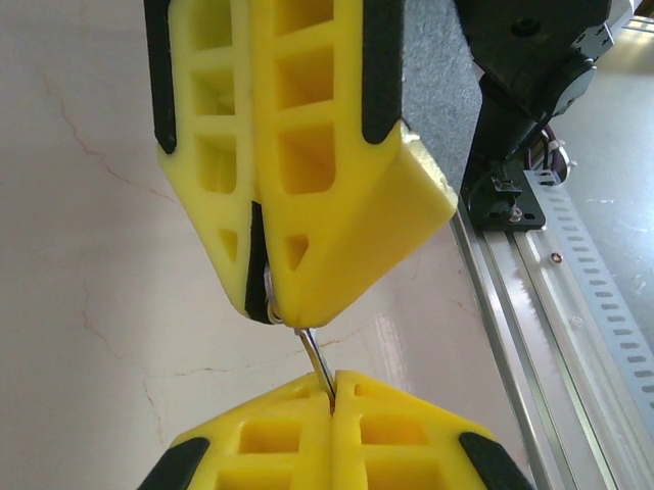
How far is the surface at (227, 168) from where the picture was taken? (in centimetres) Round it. 8
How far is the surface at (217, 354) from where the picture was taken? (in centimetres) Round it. 24
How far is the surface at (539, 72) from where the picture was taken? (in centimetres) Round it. 28
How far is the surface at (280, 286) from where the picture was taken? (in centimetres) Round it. 7
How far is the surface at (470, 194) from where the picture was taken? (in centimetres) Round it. 35
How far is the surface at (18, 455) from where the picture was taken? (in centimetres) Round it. 20
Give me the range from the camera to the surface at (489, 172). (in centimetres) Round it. 36
